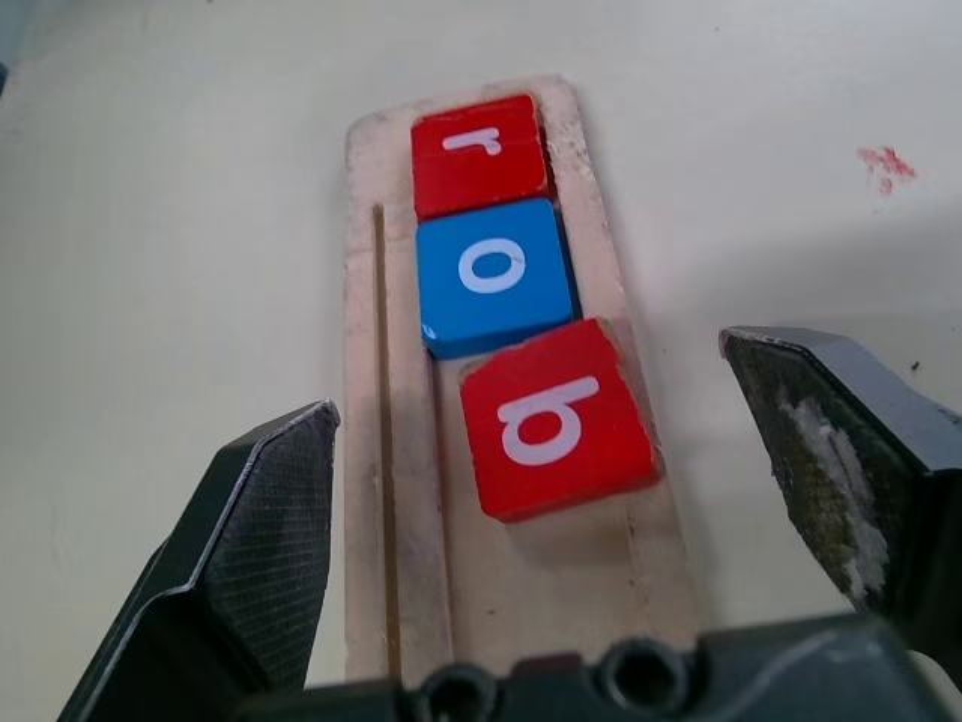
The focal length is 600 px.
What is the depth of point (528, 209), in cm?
12.5
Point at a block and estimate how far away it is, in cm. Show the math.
Position in the image: (559, 439)
Edge pixels: (530, 340), (574, 504)
Size in pixels = √((574 − 530)² + (504 − 340)²) = 170 px
Real size ≈ 3.0 cm
Distance from the camera = focal length × real size ÷ size in pixels = 600 × 3.0 ÷ 170 = 10.6 cm
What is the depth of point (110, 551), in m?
0.117
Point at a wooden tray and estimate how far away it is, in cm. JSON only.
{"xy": [448, 585], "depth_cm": 10.0}
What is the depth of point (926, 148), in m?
0.125
